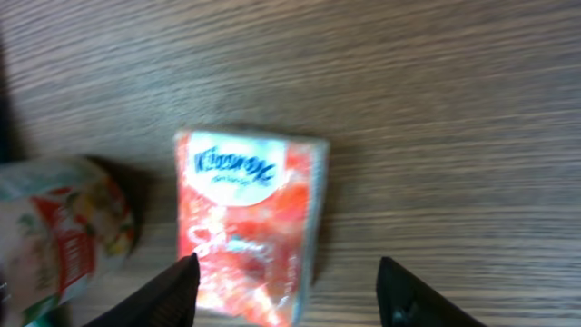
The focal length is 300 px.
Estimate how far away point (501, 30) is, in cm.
9.8
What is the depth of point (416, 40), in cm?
10.5
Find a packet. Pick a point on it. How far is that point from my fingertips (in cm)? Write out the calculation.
Where the fingertips would meet: at (286, 271), depth ~ 9.5 cm
Packet: at (251, 173), depth ~ 10.2 cm
Forward = object depth - fingertip depth = 10.2 - 9.5 = 0.7 cm
Right of the fingertips ~ -1.2 cm
Down from the fingertips ~ -3.1 cm
Total distance = sqrt(forward**2 + right**2 + down**2) = sqrt(0.7**2 + (-1.2)**2 + (-3.1)**2) = 3.4 cm
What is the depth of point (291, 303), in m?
0.11
